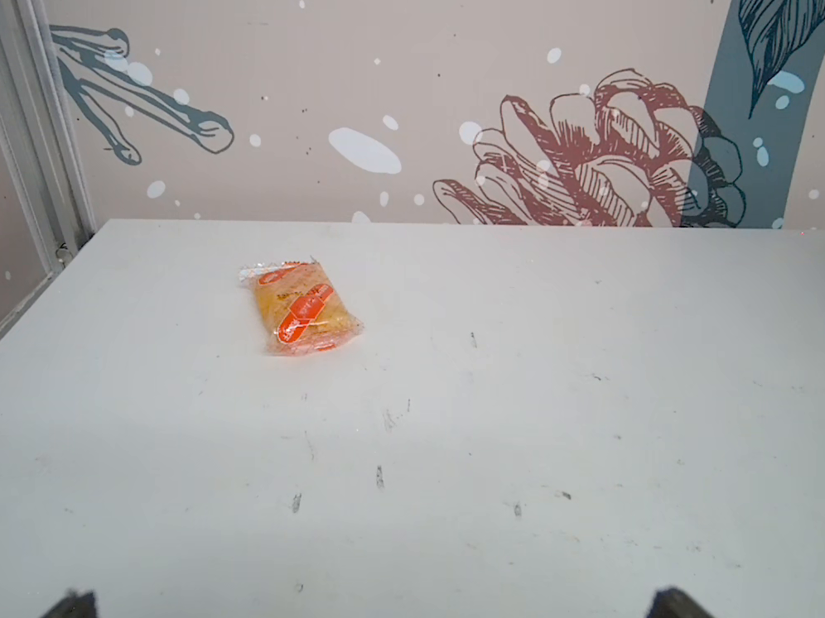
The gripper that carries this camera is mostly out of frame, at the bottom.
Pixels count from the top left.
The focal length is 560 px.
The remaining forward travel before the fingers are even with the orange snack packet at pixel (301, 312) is 235 mm.
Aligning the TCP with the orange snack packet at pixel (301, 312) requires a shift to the left.
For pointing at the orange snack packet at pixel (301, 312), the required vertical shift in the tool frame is down.
